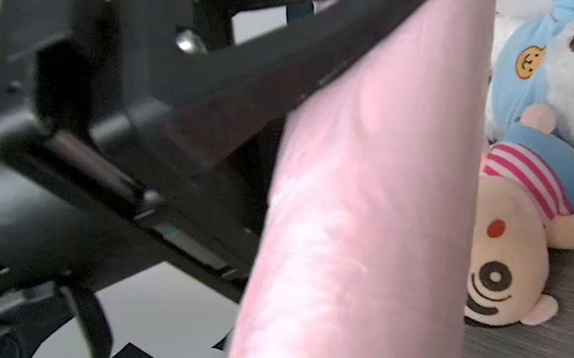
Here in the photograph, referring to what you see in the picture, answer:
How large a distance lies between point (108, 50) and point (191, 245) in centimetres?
5.0

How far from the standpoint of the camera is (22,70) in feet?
0.41

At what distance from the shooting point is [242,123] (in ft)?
0.40

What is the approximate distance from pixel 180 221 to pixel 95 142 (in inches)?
1.01

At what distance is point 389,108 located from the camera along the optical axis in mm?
116

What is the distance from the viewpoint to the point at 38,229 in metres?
0.15

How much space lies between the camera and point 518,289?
30.1 centimetres

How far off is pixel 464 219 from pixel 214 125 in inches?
2.47

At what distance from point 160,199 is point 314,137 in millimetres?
41

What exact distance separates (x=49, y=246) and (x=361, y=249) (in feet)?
0.31

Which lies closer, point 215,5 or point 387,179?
point 387,179

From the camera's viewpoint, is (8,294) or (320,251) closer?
(320,251)

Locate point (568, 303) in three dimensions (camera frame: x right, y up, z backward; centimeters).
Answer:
(20.8, -8.6, -31.1)

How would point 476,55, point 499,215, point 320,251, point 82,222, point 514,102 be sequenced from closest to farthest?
point 320,251 < point 476,55 < point 82,222 < point 499,215 < point 514,102

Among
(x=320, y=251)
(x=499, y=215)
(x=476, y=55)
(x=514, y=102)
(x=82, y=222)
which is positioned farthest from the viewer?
(x=514, y=102)

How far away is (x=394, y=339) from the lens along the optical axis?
94 millimetres

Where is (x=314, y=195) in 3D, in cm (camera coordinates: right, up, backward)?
(0.7, -0.4, -11.2)

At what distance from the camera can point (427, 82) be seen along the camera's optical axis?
11.8 centimetres

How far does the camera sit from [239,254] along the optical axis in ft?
0.49

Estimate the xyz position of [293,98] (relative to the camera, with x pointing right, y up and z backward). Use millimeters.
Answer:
(3, 18, -125)

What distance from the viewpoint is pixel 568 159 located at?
0.33 metres

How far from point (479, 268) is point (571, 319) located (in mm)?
80
